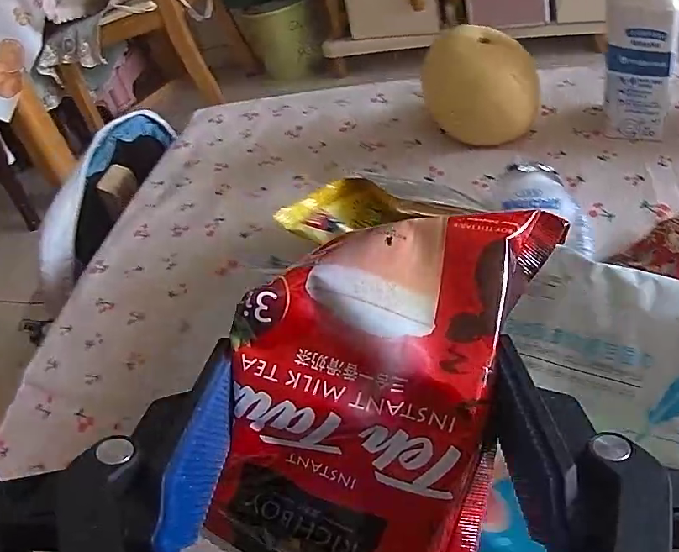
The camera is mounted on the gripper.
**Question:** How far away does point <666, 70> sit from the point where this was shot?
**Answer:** 25.9 centimetres

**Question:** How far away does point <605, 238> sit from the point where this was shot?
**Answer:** 25.9 centimetres

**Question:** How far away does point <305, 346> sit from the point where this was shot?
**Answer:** 10.7 centimetres

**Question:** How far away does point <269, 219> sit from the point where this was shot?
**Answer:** 34.2 centimetres

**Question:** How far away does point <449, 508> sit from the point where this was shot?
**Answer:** 9.3 centimetres

